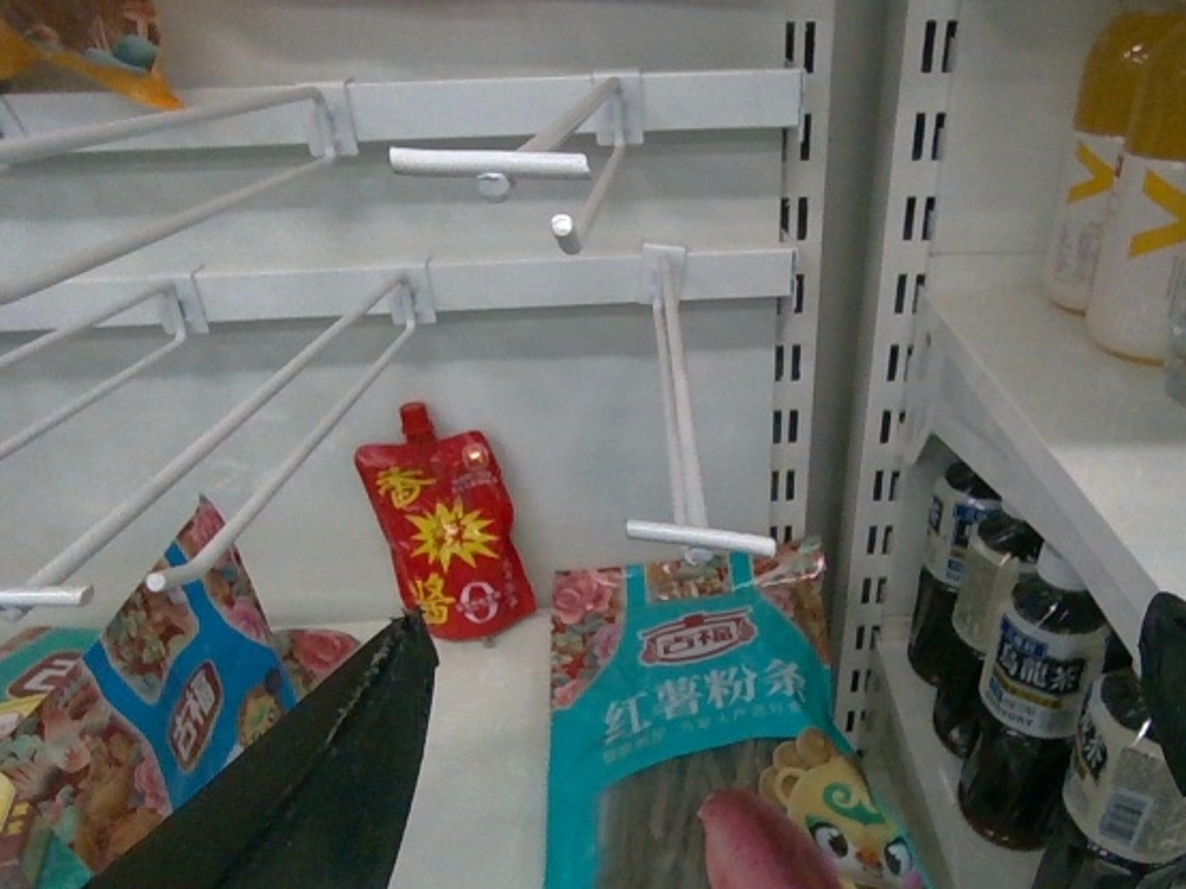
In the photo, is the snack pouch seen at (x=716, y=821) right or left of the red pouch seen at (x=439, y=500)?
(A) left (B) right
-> B
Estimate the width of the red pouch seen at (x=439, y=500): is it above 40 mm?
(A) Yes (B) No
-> A
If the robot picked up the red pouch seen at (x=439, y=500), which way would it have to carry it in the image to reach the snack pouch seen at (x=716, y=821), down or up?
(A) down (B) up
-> A
